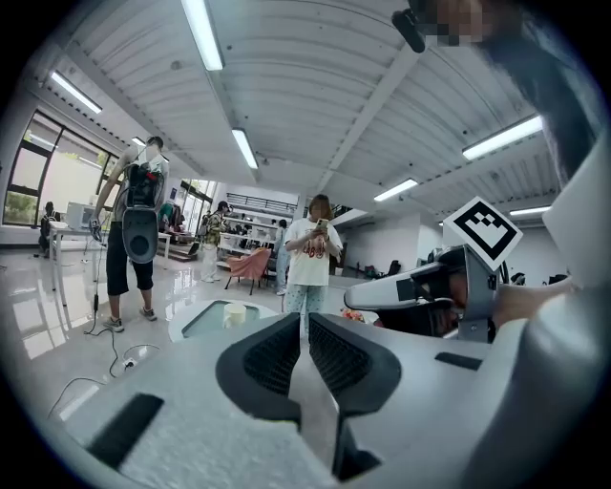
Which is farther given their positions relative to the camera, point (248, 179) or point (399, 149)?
point (248, 179)

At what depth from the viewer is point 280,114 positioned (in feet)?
5.51

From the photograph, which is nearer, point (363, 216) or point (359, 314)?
point (359, 314)

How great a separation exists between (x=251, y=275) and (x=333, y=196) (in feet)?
11.00

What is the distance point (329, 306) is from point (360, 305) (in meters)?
2.83

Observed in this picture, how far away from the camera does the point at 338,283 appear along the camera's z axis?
4319mm

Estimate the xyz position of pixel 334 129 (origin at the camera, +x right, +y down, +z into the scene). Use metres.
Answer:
(0.424, -1.756, 1.853)

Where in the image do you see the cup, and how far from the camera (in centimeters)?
(235, 312), 44.2 centimeters

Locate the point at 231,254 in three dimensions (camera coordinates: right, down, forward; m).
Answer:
(-2.149, 0.303, 3.845)

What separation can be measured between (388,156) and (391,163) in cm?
23.7

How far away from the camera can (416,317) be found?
0.327ft

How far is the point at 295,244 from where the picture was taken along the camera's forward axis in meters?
1.21

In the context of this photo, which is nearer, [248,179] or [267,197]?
[248,179]

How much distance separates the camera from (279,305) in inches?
88.65

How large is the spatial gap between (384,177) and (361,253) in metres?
3.89

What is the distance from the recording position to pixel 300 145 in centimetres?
239.5

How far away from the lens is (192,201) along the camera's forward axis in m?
4.82

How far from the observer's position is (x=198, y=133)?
1979 mm
